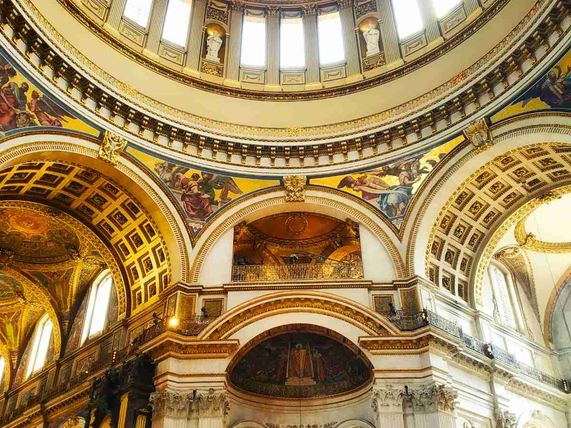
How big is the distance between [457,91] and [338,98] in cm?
556

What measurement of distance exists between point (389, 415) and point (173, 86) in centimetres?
1494

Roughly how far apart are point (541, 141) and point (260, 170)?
9.96 m

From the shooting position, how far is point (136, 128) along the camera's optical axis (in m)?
21.0

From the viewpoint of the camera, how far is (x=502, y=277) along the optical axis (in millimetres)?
25562

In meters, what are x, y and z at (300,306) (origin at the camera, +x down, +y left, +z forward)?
(3.10, -0.50, 19.22)

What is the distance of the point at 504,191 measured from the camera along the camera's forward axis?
69.8 feet

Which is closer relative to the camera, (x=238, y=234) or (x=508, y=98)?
(x=508, y=98)

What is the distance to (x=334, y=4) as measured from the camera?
25891mm

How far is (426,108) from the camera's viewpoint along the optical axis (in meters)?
21.1

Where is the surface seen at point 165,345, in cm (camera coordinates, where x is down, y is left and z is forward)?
(422, 384, 1836)

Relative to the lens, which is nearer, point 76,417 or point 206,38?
point 76,417

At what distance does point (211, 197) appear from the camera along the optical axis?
70.8 ft

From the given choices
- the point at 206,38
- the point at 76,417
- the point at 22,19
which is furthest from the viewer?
the point at 206,38

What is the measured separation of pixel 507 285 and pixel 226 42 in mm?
16498

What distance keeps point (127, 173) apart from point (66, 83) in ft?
11.7

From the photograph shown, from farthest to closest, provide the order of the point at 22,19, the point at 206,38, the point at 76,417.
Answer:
the point at 206,38 > the point at 76,417 > the point at 22,19

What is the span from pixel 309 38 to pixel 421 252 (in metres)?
11.3

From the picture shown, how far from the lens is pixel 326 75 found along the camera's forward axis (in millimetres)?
24875

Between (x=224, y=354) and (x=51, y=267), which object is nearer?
(x=224, y=354)

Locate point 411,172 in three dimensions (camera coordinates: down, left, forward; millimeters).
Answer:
(-1527, -4633, 21062)

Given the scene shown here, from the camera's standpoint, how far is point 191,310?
64.1 feet

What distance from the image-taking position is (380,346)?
18141 millimetres
